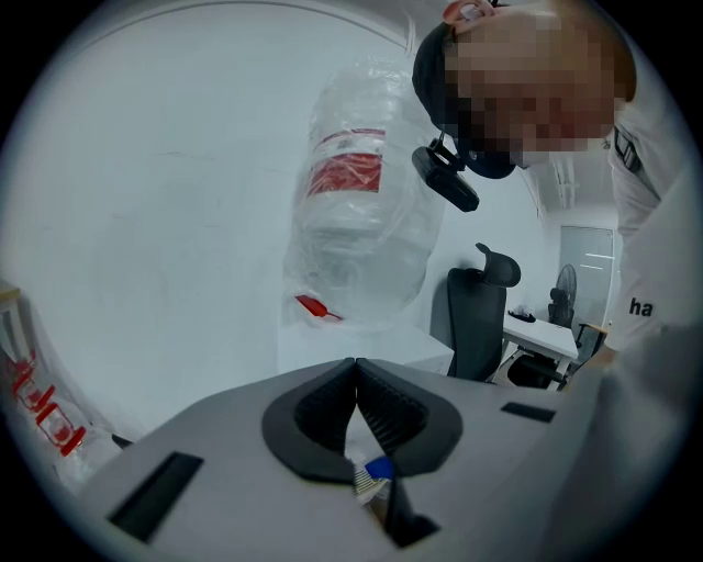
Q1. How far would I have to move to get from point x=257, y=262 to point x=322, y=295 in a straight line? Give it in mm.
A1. 215

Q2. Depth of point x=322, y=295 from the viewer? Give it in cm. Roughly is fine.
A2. 23

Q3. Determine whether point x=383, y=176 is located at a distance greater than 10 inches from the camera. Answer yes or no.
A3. no

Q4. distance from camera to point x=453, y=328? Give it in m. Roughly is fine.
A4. 0.52

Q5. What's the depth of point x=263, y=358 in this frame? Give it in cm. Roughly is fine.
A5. 38

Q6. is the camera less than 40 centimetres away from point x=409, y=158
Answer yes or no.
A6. yes

